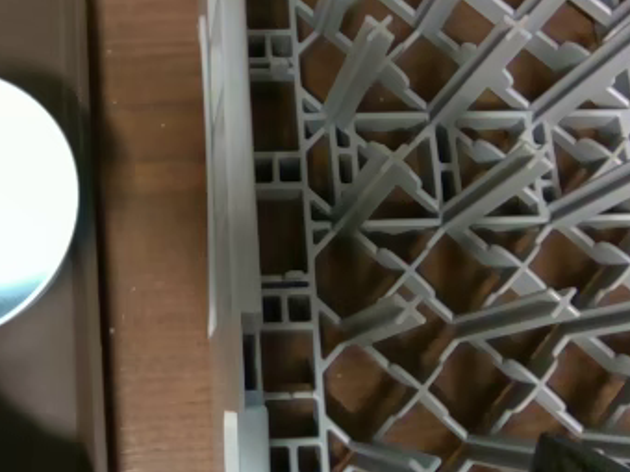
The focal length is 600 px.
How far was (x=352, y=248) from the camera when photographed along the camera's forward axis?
29.1cm

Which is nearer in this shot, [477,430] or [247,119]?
[247,119]

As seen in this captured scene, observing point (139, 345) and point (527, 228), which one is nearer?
point (139, 345)

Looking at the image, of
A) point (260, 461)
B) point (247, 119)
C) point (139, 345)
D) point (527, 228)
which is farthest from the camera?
point (527, 228)

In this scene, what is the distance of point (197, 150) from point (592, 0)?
218 mm

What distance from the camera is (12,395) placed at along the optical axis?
25.0cm

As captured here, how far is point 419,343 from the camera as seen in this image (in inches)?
11.30

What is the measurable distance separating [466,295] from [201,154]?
0.479 feet

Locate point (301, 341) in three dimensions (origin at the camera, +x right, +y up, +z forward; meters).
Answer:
(-0.007, -0.048, 0.272)

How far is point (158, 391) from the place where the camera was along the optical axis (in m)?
0.266

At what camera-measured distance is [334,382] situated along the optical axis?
10.85 inches

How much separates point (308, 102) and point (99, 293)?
5.41 inches

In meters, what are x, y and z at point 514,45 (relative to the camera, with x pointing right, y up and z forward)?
(0.073, 0.072, 0.245)

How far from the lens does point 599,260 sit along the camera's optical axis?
1.025ft

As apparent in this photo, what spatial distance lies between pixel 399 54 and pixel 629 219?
0.448ft

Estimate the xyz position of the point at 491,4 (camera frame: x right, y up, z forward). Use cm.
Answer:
(8.9, 11.9, 33.5)

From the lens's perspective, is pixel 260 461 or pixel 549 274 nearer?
pixel 260 461

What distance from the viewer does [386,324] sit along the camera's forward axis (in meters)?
0.222

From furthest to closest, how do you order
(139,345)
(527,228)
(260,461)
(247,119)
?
(527,228) > (139,345) > (247,119) > (260,461)

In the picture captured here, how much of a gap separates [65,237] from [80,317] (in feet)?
0.138

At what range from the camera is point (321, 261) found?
28.5 centimetres

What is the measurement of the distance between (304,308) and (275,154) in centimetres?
7.4

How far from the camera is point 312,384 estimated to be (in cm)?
27.0
